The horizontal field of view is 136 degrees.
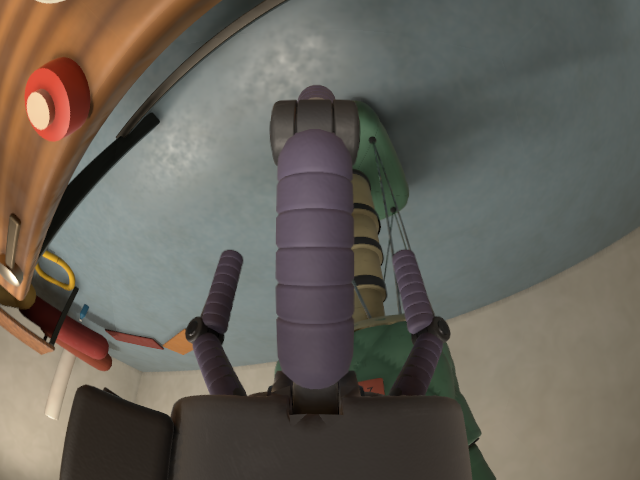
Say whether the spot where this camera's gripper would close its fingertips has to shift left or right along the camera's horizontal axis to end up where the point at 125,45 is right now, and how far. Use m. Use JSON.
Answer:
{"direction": "left", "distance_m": 0.114}

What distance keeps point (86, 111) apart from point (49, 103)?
0.031 meters

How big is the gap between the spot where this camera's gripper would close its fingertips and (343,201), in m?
0.090

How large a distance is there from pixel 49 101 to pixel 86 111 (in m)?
0.031

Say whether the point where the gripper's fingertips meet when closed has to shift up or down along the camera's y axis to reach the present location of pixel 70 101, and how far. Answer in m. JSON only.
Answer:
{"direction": "up", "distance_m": 0.075}

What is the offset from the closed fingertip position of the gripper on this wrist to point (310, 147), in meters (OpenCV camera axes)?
(0.000, -0.004, -0.090)

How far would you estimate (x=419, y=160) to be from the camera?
116.4 centimetres

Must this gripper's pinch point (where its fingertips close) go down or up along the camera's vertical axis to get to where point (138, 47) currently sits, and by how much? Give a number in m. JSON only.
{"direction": "up", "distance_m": 0.104}

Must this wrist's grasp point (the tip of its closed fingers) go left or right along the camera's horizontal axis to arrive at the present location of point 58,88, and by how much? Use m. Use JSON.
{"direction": "left", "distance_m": 0.160}

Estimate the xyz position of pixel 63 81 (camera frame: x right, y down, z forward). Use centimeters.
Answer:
(-15.7, -9.7, 8.9)

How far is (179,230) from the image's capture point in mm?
1474

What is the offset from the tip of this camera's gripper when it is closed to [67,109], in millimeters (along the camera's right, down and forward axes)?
(-158, -71, -31)

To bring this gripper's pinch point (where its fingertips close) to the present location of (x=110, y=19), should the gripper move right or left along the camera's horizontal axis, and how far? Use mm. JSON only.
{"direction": "left", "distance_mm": 121}

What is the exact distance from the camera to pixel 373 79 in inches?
35.67

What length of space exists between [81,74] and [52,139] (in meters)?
0.051

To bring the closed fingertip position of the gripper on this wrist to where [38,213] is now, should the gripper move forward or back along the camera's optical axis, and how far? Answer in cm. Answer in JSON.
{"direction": "forward", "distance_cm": 5.2}

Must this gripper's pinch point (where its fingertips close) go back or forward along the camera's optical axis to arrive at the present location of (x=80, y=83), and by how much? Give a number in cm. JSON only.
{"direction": "back", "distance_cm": 3.0}

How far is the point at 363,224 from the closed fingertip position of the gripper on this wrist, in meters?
0.666

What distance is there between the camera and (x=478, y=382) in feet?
5.888

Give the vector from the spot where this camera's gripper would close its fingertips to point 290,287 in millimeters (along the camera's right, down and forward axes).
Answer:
(-3, 19, -91)
